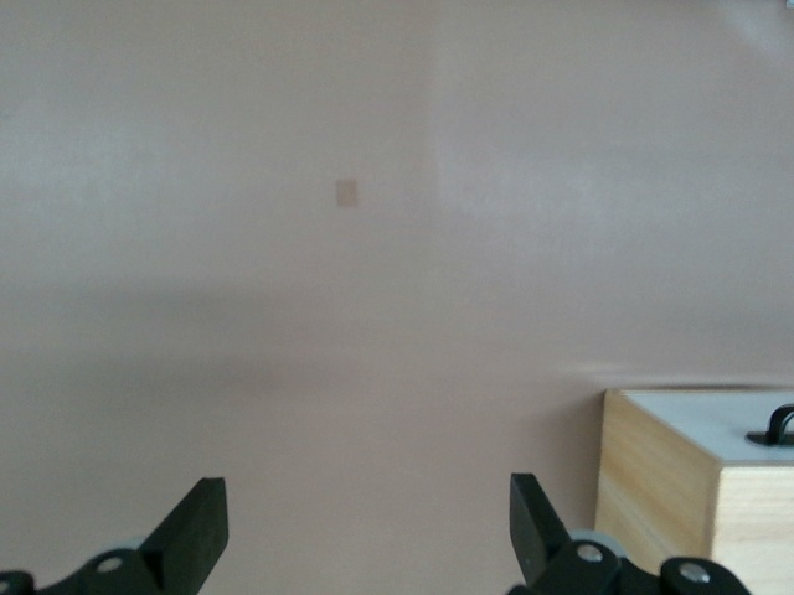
fingers to the box at (x=687, y=489) forward along the gripper's axis (cm): 24.9
the box at (x=687, y=489) left-right relation to gripper: right
hand-cam up/down offset from the tool axis to the box at (x=687, y=489) (cm): down: 12.5
